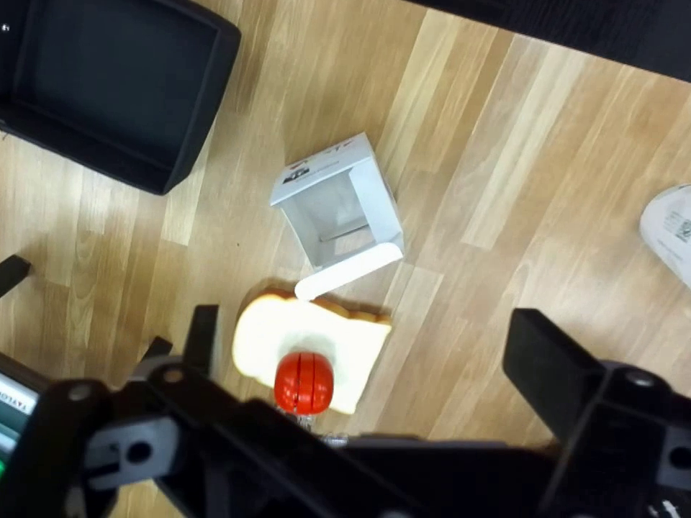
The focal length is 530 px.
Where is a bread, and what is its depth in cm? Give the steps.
Pixel: (286, 324)
Edge pixels: (238, 319), (371, 367)
Size in the image = √((371 - 238)² + (367 - 319)²) = 141 px
Physical size ≈ 13.2 cm
Distance = focal length × physical size / size in the image = 530 × 13.2 / 141 = 49.6 cm
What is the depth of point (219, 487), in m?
0.097
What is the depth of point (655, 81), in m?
0.385
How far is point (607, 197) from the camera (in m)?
0.423
